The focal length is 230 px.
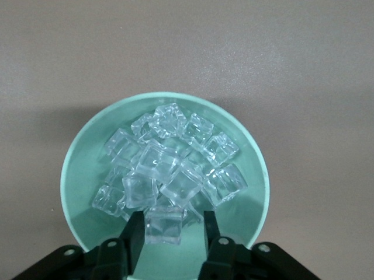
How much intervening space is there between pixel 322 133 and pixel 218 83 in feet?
0.314

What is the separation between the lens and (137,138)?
16.1cm

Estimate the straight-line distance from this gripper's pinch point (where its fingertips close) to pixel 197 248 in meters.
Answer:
0.026

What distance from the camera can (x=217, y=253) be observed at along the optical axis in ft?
0.344

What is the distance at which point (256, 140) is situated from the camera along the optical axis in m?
0.189

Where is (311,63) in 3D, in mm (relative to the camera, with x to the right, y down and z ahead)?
(97, -61, 177)

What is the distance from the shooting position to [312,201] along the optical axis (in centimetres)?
19.8

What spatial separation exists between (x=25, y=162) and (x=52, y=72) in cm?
8.2

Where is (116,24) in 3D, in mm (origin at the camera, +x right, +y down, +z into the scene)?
(-56, -90, 173)

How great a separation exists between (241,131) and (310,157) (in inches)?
3.77

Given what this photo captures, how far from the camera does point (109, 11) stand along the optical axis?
6.77 inches

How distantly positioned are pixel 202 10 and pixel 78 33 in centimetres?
9.9

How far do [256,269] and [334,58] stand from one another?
16.7 cm

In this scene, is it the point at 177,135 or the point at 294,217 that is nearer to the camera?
the point at 177,135

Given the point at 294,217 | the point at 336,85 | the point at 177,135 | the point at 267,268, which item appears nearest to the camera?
the point at 267,268

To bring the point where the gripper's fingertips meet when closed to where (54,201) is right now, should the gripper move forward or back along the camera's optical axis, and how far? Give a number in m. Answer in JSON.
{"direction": "forward", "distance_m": 0.037}

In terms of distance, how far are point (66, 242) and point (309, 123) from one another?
241 mm

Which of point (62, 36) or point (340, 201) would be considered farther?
point (340, 201)

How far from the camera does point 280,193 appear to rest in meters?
0.197

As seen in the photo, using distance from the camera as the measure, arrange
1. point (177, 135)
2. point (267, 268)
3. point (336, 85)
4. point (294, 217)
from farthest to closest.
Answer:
point (294, 217) → point (336, 85) → point (177, 135) → point (267, 268)

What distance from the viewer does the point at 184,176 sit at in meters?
0.161

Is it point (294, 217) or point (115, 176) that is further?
point (294, 217)

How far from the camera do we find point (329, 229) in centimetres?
20.3

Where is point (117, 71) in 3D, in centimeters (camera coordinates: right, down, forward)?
(-5.6, -5.6, 18.0)

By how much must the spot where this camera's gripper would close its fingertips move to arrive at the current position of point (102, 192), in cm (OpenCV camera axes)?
(-5.3, -2.1, 0.3)

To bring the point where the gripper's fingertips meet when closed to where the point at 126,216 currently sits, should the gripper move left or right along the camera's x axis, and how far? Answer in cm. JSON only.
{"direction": "left", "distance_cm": 3.7}

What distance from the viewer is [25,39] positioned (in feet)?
0.578
